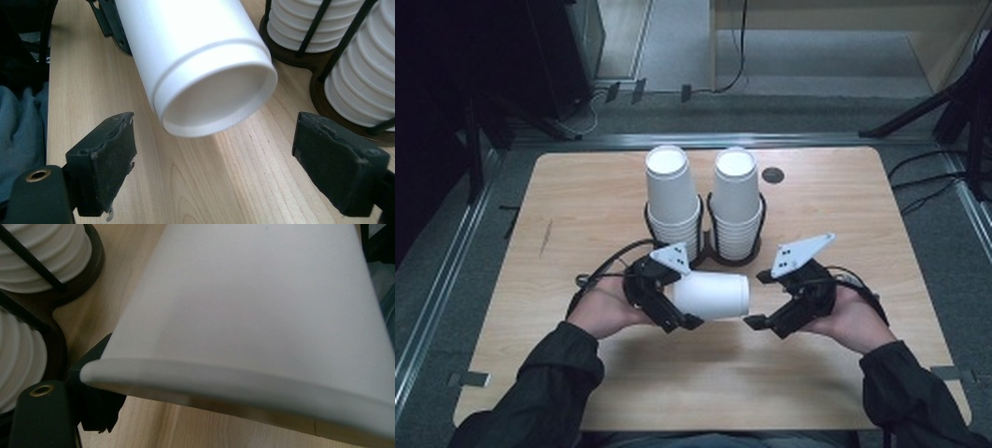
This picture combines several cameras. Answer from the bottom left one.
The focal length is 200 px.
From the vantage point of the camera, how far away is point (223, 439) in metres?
0.160

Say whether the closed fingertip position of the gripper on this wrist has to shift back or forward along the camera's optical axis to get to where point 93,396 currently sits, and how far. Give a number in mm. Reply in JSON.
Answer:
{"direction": "back", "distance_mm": 39}

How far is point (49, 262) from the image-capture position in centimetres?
14.7

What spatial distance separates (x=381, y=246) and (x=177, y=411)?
0.923 ft

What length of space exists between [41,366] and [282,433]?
0.633 feet

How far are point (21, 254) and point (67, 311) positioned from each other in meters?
0.059

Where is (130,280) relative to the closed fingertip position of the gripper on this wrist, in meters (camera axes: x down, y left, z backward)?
(-0.055, 0.075, -0.083)

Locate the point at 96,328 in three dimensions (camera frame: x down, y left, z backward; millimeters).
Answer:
(-6, 88, -175)

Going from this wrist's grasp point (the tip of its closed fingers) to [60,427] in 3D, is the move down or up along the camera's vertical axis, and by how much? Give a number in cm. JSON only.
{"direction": "down", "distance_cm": 2.3}

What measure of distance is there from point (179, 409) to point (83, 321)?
0.368ft

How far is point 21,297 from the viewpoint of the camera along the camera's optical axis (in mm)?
163

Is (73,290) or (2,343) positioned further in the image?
(73,290)

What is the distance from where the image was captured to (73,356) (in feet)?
0.541

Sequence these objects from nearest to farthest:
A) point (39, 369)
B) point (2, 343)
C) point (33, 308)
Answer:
point (2, 343), point (39, 369), point (33, 308)

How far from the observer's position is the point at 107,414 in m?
0.076

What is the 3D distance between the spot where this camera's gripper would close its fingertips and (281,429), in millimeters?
112

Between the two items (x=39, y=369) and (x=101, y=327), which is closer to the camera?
(x=39, y=369)

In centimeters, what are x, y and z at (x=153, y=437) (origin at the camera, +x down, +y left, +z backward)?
(7.7, 3.4, -15.4)

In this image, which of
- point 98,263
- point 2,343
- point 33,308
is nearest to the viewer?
point 2,343

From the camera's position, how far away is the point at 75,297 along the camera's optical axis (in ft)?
0.585

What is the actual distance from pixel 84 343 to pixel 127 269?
8.2 centimetres

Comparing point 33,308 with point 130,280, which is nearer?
point 33,308

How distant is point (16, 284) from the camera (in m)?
0.153

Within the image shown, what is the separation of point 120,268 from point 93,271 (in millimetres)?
25

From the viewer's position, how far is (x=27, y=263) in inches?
5.26

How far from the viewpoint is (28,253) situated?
0.129 metres

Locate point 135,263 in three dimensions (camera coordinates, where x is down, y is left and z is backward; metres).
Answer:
(-0.072, 0.062, -0.201)
